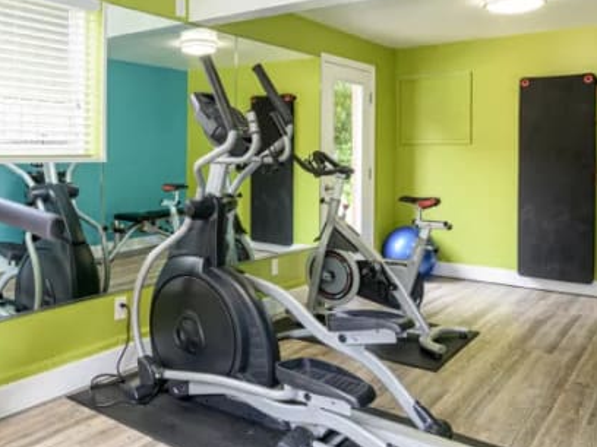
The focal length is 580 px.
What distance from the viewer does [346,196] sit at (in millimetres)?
5434

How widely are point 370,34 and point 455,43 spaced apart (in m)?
1.04

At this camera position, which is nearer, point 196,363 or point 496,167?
point 196,363

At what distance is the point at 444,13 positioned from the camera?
183 inches

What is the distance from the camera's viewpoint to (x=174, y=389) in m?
2.93

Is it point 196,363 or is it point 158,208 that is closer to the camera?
point 196,363

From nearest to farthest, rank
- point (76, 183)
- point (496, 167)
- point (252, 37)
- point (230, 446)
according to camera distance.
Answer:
1. point (230, 446)
2. point (76, 183)
3. point (252, 37)
4. point (496, 167)

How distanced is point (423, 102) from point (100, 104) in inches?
155

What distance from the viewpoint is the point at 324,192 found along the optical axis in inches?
188

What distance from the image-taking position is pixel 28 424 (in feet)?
8.78

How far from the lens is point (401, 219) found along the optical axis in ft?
21.2

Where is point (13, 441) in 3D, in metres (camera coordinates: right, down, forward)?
(-1.24, 0.92, 2.51)

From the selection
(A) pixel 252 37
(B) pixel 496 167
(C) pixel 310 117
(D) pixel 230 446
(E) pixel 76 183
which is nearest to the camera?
(D) pixel 230 446

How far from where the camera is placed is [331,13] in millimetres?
4548

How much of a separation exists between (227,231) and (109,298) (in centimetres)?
89

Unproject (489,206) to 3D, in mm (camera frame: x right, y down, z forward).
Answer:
(1817, -211, 5921)

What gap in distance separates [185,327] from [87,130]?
1.22 meters

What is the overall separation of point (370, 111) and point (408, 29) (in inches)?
35.0

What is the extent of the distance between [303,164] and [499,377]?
5.25ft

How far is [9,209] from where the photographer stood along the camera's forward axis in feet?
5.62

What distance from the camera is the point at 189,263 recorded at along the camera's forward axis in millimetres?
2821

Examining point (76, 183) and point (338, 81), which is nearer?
point (76, 183)

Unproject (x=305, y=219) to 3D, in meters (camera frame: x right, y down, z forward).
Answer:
(0.02, -0.06, 4.90)
